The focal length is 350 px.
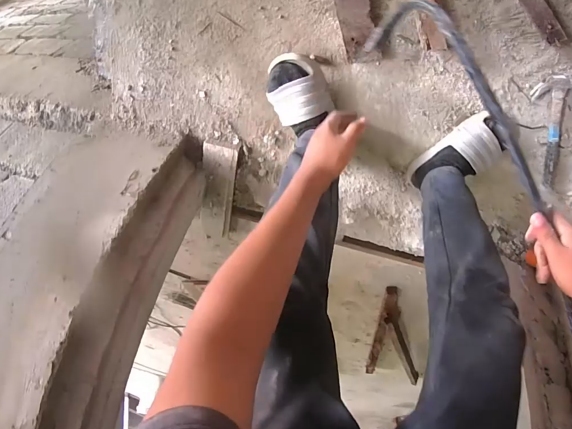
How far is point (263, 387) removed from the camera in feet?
1.244

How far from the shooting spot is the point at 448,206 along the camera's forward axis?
60.8cm

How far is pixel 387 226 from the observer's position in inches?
37.58

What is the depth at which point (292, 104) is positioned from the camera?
66.2 cm

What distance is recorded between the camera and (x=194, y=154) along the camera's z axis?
877mm

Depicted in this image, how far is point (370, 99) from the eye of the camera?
0.708 metres

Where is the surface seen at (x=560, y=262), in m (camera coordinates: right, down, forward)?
(0.290, 0.048, 0.285)

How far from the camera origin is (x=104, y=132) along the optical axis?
83.3 centimetres

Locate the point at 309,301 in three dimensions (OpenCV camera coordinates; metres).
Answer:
(0.029, 0.112, 0.440)

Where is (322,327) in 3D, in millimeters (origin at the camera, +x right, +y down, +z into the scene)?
(46, 150, 446)

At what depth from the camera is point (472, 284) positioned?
471mm

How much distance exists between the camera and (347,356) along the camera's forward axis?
1651 mm
